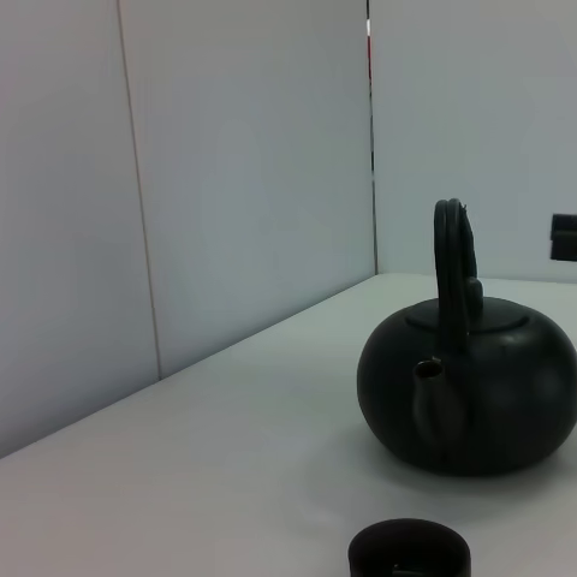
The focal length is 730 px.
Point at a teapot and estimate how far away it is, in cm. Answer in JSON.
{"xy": [471, 391], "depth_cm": 39.2}
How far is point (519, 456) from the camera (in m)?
0.407
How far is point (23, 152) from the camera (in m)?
0.508
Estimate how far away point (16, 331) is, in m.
0.518
